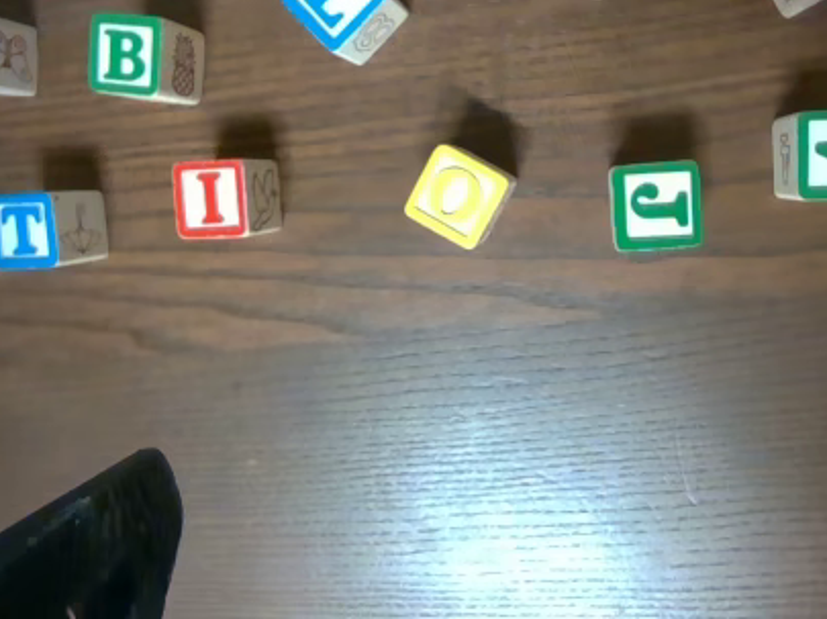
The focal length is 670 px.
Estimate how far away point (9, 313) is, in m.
0.306
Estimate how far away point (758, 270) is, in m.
0.259
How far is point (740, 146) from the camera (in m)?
0.255
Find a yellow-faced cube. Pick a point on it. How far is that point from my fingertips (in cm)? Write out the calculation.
Where the fingertips would meet: pixel (492, 491), depth ~ 9.5 cm
Yellow-faced cube: pixel (462, 191), depth ~ 24.0 cm
Forward = object depth - fingertip depth = 24.0 - 9.5 = 14.5 cm
Right of the fingertips ~ -1.1 cm
Down from the fingertips ~ -5.5 cm
Distance = sqrt(forward**2 + right**2 + down**2) = sqrt(14.5**2 + (-1.1)**2 + (-5.5)**2) = 15.5 cm
